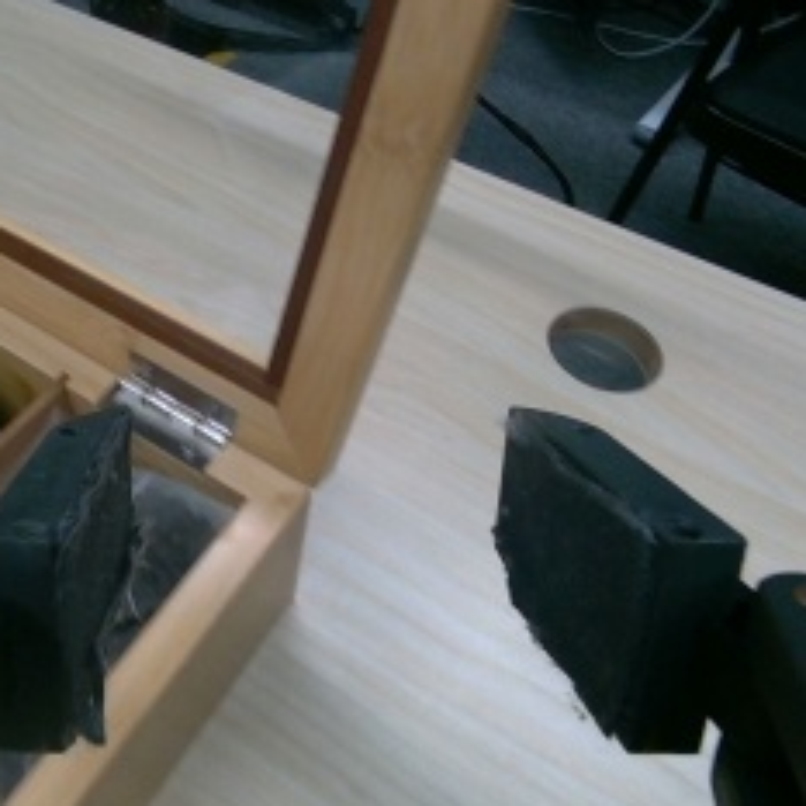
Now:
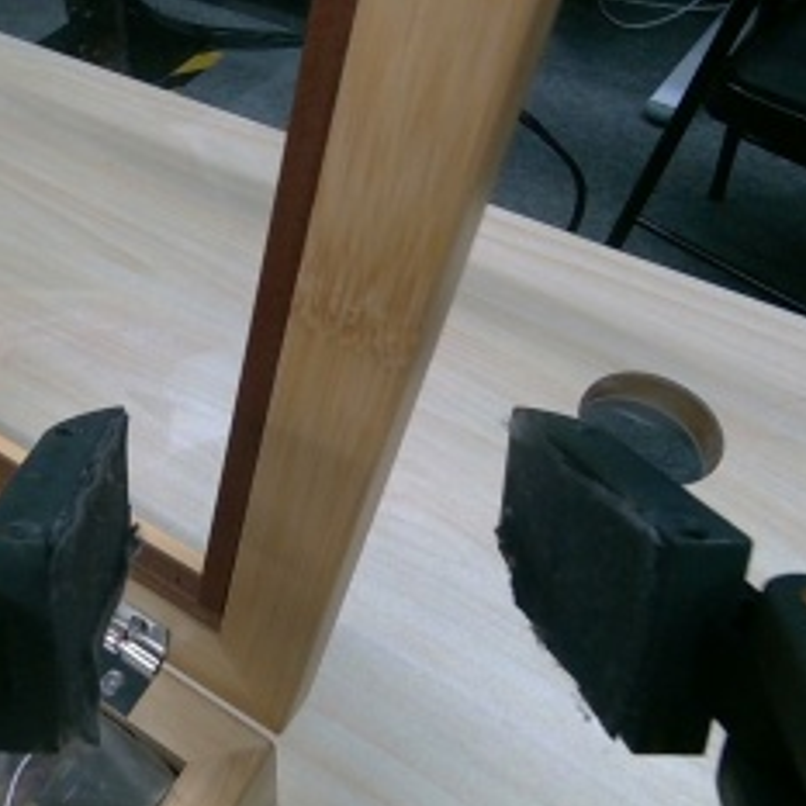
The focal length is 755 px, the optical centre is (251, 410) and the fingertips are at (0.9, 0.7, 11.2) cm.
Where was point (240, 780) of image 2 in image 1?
[285, 511]
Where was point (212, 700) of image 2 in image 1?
[265, 466]
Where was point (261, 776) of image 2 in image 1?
[298, 515]
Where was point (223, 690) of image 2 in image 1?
[274, 453]
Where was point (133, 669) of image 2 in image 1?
[205, 449]
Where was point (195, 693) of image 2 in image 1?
[253, 461]
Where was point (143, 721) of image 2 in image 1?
[214, 472]
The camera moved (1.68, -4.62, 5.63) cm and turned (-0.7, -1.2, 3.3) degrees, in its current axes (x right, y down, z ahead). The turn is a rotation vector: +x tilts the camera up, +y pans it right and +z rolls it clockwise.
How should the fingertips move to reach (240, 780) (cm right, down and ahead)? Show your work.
In image 1: (285, 511)
Lens distortion: small
With the camera's turn undone = (285, 511) rotated by (0.7, 1.2, -3.3) degrees = (306, 499)
Parallax in y = 499 - 780 = -281 px
Pixels from centre = 499 - 410 = 89 px
Depth = (focal length · move down - pixels from centre · move ahead) / parallax = (755 · (-4.62) - 89 · 5.63) / (-281) = (-3488.1 - 501.07) / (-281) = -3989.17 / (-281) = 14.2 cm
Right of the camera = (x - centre x) · depth / focal length = (240 - 251) · 14.2 / 755 = -0.2 cm
Down from the camera = (y - centre y) · depth / focal length = (780 - 410) · 14.2 / 755 = 7.0 cm
Offset = (right, down, depth) - fingertips = (-0.2, 7.0, 14.2) - (0.9, 0.7, 11.2) = (-1.1, 6.3, 3.0) cm
Would the fingertips close on that exact spot? no
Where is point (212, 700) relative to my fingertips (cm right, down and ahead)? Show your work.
In image 1: (265, 466)
Lens distortion: small
With the camera's turn undone = (265, 466) rotated by (0.7, 1.2, -3.3) degrees = (284, 455)
Parallax in y = 455 - 700 = -245 px
Pixels from centre = 455 - 410 = 45 px
Depth = (focal length · move down - pixels from centre · move ahead) / parallax = (755 · (-4.62) - 45 · 5.63) / (-245) = (-3488.1 - 253.35) / (-245) = -3741.45 / (-245) = 15.3 cm
Right of the camera = (x - centre x) · depth / focal length = (212 - 251) · 15.3 / 755 = -0.8 cm
Down from the camera = (y - centre y) · depth / focal length = (700 - 410) · 15.3 / 755 = 5.9 cm
Offset = (right, down, depth) - fingertips = (-0.8, 5.9, 15.3) - (0.9, 0.7, 11.2) = (-1.7, 5.2, 4.1) cm
Would the fingertips close on that exact spot? no
